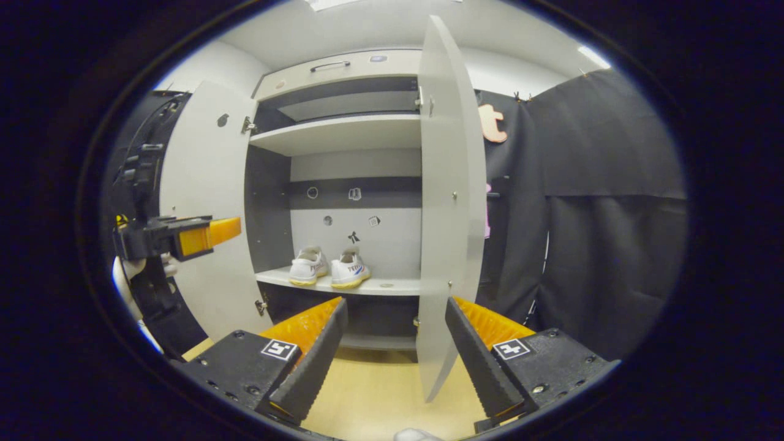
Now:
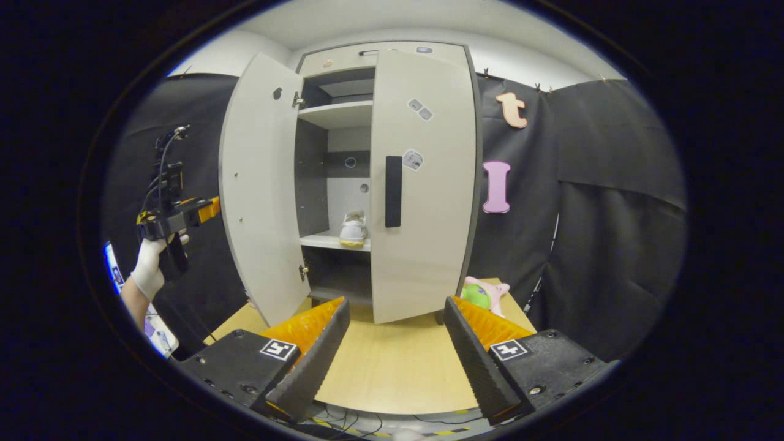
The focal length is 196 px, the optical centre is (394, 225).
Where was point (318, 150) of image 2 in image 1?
[278, 180]
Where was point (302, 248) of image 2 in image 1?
[259, 284]
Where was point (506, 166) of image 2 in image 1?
[486, 187]
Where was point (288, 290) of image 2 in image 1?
[246, 326]
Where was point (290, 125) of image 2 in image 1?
[239, 153]
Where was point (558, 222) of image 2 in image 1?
[548, 240]
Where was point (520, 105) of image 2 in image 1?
[499, 117]
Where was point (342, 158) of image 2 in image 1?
[304, 188]
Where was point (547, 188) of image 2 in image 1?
[534, 206]
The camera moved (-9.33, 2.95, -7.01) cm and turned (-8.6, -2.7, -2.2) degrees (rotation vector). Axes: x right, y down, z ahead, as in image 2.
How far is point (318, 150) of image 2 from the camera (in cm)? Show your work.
Match in image 1: (278, 180)
Lens distortion: too large to triangulate
Depth: about 63.5 cm
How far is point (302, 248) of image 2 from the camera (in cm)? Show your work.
Match in image 1: (259, 284)
Lens distortion: too large to triangulate
Depth: about 56.9 cm
